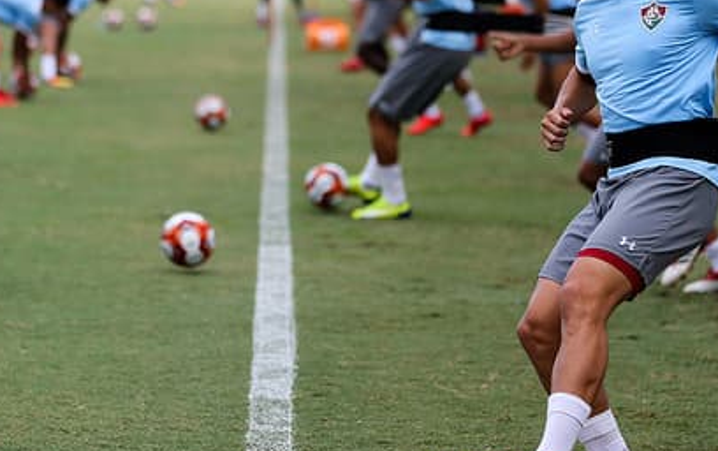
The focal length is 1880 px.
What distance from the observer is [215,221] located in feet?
40.0

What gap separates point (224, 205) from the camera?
1294cm

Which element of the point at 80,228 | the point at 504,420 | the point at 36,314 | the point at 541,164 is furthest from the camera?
the point at 541,164

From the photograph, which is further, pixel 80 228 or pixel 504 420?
pixel 80 228

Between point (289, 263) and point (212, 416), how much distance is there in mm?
3764

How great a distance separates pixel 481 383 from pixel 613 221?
6.96ft

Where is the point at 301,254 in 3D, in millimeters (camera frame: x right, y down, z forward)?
(-335, 170, 11004)

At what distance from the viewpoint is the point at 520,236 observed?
39.0 ft

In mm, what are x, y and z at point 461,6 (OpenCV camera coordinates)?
(713, -1516, 12967)

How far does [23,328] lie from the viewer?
8568 mm

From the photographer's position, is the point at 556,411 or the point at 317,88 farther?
the point at 317,88

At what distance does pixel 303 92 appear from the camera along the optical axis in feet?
71.7

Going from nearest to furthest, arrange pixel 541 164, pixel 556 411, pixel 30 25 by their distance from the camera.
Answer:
pixel 556 411 → pixel 541 164 → pixel 30 25

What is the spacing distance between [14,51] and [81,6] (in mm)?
1328

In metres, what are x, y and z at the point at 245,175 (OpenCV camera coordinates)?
(-0.89, -0.39, 14.64)

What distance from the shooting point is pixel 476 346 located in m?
8.47

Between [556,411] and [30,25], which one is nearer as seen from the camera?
[556,411]

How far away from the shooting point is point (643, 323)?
921 centimetres

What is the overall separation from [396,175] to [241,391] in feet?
18.2

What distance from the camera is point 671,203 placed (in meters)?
5.66

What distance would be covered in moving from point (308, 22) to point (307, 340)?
22.4 m

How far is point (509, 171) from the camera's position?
1523 centimetres

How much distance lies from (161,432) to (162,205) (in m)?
6.25
